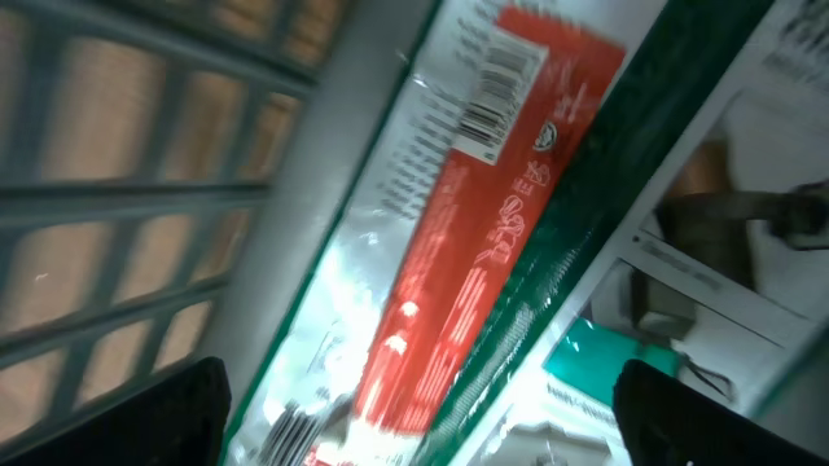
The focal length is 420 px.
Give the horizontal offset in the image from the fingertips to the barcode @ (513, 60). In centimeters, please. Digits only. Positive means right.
+2.8
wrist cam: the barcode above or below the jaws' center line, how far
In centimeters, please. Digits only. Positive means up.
+6.4
